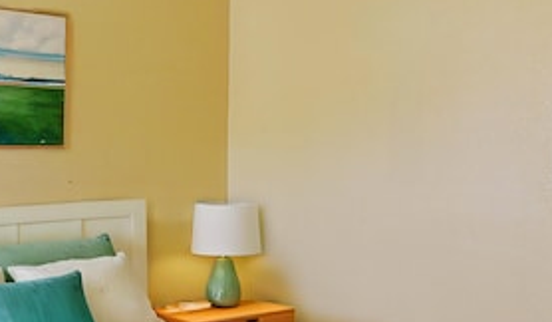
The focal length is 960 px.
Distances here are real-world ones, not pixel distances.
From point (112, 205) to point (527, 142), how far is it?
201 cm

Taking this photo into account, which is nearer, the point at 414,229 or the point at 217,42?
the point at 414,229

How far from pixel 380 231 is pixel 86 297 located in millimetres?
1403

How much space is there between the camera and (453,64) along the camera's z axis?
13.8 feet

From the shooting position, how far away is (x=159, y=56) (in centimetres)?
497

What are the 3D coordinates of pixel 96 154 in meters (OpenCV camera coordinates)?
(-0.89, -0.03, 4.74)

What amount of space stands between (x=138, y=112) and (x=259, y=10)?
0.85 metres

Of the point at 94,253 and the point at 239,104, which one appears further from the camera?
the point at 239,104

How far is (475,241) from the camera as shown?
414cm

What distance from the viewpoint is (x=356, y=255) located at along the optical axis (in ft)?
15.3

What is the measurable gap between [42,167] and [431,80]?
1.85m

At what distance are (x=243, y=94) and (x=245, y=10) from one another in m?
0.44

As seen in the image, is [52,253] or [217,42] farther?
[217,42]

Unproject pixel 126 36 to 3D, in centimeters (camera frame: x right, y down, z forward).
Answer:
(-75, -62, 483)

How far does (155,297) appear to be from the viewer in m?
5.03

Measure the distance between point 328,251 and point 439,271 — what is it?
0.69m

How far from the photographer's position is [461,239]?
4.19m

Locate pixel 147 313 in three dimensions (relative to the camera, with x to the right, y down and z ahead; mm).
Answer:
(-576, 684, 4285)

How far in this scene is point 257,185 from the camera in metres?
5.18

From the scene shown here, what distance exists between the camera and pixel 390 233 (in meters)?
4.49

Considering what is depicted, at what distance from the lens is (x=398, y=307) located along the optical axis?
14.7 ft
